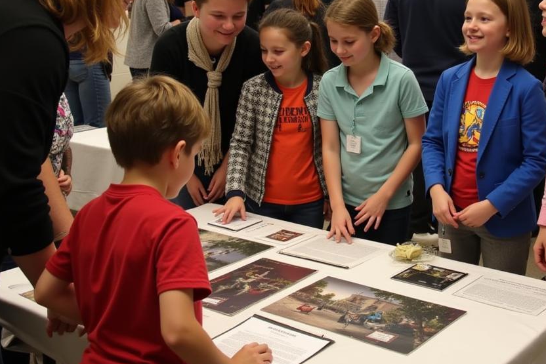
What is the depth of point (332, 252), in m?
1.964
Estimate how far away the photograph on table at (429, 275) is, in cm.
178.1
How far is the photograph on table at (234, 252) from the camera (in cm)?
199.0
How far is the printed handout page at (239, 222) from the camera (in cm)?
222.1
